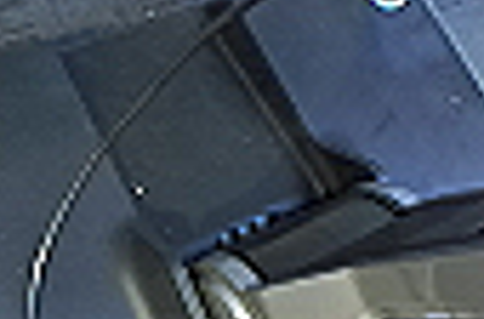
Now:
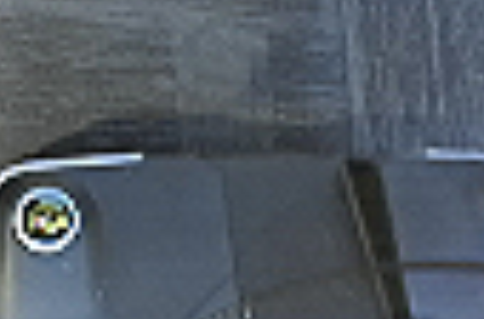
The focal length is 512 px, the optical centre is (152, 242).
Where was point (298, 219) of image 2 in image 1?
[168, 82]
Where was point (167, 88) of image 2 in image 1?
[22, 18]
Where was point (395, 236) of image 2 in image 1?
[269, 61]
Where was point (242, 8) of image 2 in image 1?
out of view
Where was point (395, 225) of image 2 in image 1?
[267, 51]
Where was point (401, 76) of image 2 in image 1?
out of view
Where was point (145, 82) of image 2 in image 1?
out of view
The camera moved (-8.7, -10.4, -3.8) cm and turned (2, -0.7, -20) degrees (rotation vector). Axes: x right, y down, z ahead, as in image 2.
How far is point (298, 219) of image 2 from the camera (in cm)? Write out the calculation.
Same point in image 1: (168, 82)
Lens distortion: small
With the camera's turn undone = (168, 82) rotated by (-2, 0.7, 20) degrees = (224, 117)
Disparity in y = 117 - 219 = -102 px
Pixels from centre = 117 - 242 = -125 px
Depth = (focal length × move down - pixels from centre × move ahead) / disparity = (512 × (-10.4) - (-125) × (-3.8)) / (-102) = (-5324.8 - 475) / (-102) = -5799.8 / (-102) = 56.9 cm
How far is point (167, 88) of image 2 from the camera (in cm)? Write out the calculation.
Same point in image 1: (22, 18)
Lens distortion: small
With the camera's turn undone = (22, 18) rotated by (-2, 0.7, 20) degrees = (110, 10)
Disparity in y = 10 - 88 = -78 px
Pixels from centre = 10 - 242 = -232 px
Depth = (focal length × move down - pixels from centre × move ahead) / disparity = (512 × (-10.4) - (-232) × (-3.8)) / (-78) = (-5324.8 - 881.6) / (-78) = -6206.4 / (-78) = 79.6 cm
